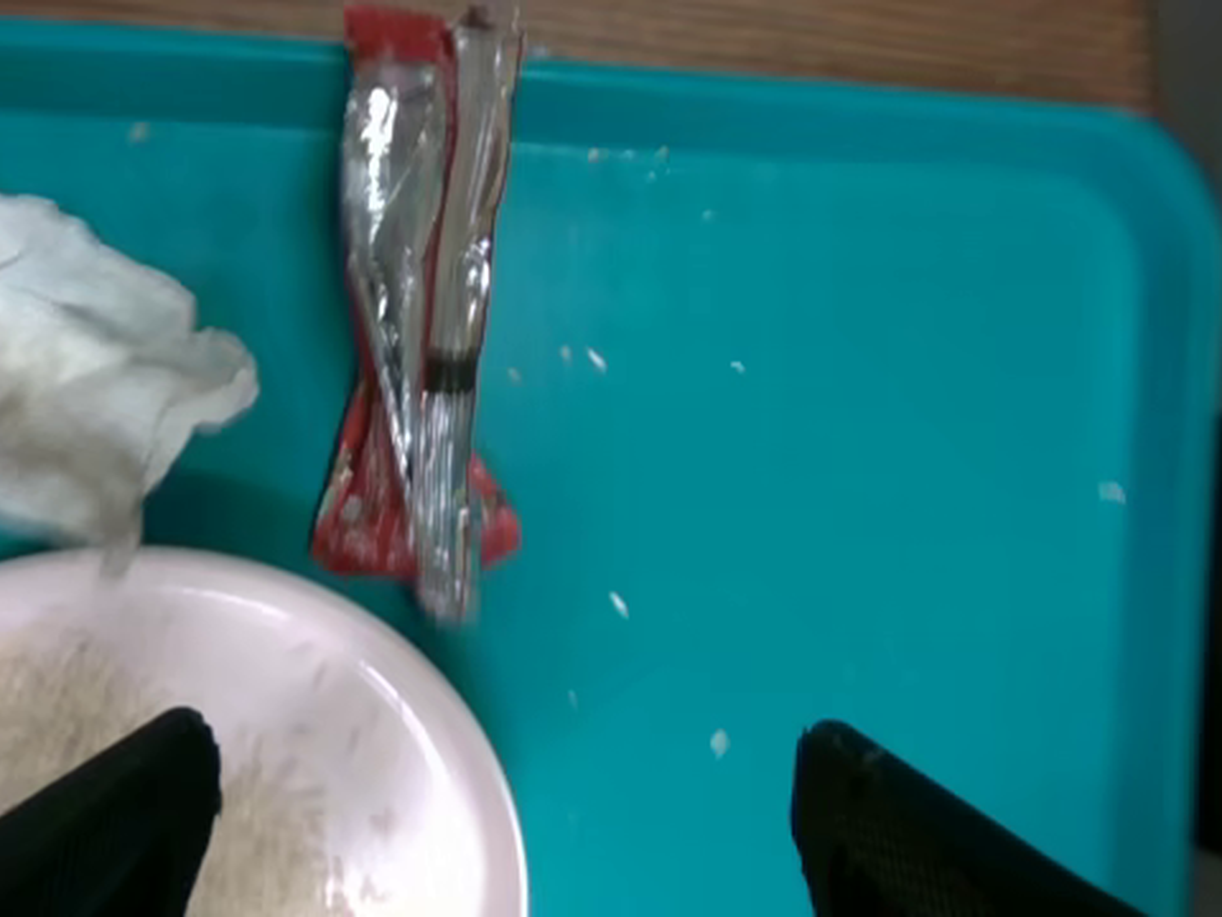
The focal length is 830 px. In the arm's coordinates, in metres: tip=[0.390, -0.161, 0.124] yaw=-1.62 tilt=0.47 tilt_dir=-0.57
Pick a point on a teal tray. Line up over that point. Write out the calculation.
Teal tray: at (882, 281)
Going straight down, the gripper lands at: (396, 579)
Gap right in the image: about 0.141 m
Gap up in the image: about 0.079 m
Image right, in the arm's axes = (cos(yaw), sin(yaw)) = (cos(-1.62), sin(-1.62)) = (-0.049, -0.999)
Image up, in the arm's axes = (-sin(yaw), cos(yaw)) = (0.999, -0.049)
Move = gap right * image right + gap up * image up = 0.141 * (-0.049, -0.999) + 0.079 * (0.999, -0.049) = (0.072, -0.145) m
Goal = tip + move = (0.390, -0.161) + (0.072, -0.145) = (0.462, -0.306) m
Distance to move = sqrt(0.072^2 + (-0.145)^2) = 0.162 m
Lined up already (within 0.02 m)? 0.162 >= 0.02, so no
